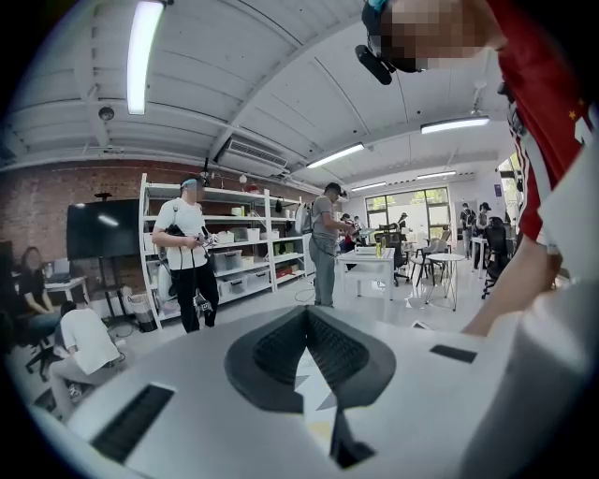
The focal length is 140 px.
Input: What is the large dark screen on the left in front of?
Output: The dark screen stands in front of a brick wall.
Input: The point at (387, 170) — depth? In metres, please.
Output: 3.54 m
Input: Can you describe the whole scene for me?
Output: This is a wide, fisheye view of a bright workshop with a brick wall, white shelving, tables and chairs. Several people are standing or sitting around the room, and some of them wear gear on their heads. A dark, ridged gripper is in the foreground, and someone in a red top leans in from the right.
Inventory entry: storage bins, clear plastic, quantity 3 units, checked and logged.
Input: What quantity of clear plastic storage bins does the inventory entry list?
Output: The entry lists 3 units.
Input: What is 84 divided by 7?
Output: 84 divided by 7 is 12.
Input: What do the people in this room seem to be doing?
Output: Several people wearing head-mounted gear seem to be testing or operating handheld equipment in a workshop or lab.
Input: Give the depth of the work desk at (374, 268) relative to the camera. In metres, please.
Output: 1.64 m
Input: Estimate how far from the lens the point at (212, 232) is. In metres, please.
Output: 2.29 m
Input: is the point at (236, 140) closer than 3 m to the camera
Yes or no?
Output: yes
